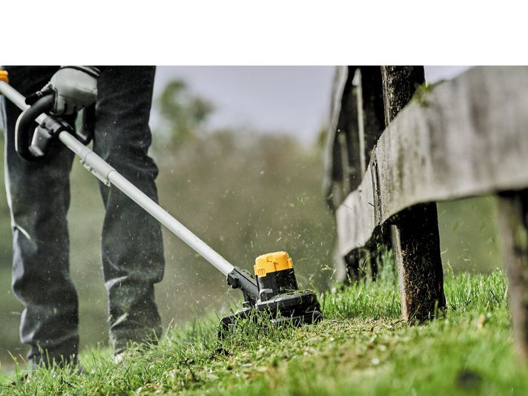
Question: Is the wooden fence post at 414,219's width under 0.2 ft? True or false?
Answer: False

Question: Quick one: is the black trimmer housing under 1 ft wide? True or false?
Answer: True

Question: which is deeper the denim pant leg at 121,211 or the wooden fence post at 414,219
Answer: The denim pant leg

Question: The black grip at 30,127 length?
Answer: 0.6 ft

